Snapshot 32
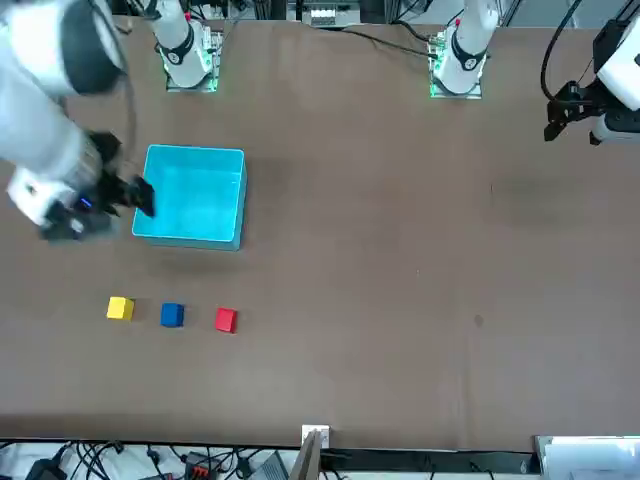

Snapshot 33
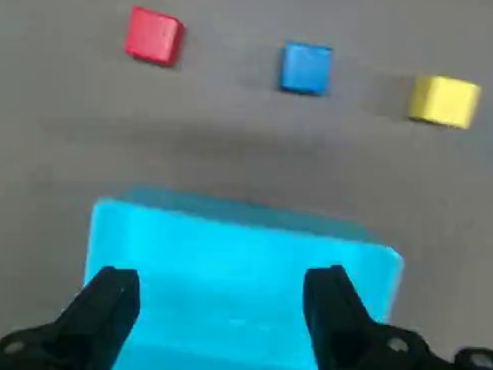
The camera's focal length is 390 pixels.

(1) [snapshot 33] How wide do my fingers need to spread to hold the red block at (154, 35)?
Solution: Looks like 61 mm.
